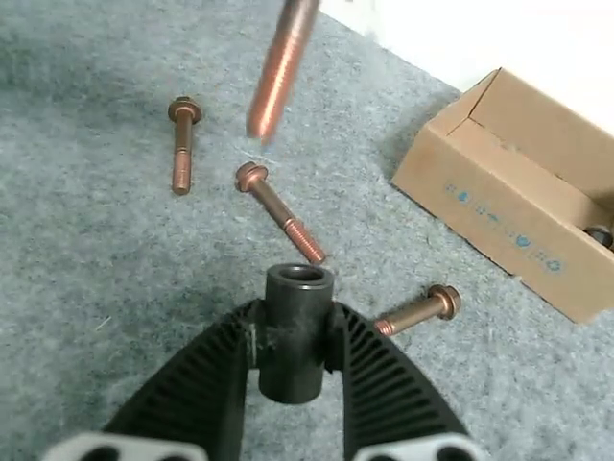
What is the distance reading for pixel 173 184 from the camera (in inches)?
9.73

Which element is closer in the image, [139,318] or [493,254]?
[139,318]

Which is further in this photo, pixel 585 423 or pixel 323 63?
pixel 323 63

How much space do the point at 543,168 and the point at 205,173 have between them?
287 mm

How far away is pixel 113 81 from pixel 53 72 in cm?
3.7

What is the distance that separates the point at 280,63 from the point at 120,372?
0.455ft

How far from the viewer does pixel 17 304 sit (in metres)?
0.185

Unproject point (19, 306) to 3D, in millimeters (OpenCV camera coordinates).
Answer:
(-128, 32, 185)

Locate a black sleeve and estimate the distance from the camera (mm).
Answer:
(290, 360), 116 mm

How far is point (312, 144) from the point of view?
312 mm

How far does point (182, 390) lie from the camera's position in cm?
8.7

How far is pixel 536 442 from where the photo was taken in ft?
0.691

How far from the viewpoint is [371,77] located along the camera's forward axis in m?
0.401

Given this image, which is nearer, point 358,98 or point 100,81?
point 100,81

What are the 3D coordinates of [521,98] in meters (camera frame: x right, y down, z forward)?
(0.169, -0.110, 0.362)

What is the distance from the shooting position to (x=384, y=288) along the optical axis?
0.245 meters

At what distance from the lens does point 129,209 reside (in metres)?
0.232

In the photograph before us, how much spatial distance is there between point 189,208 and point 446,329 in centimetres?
15.8
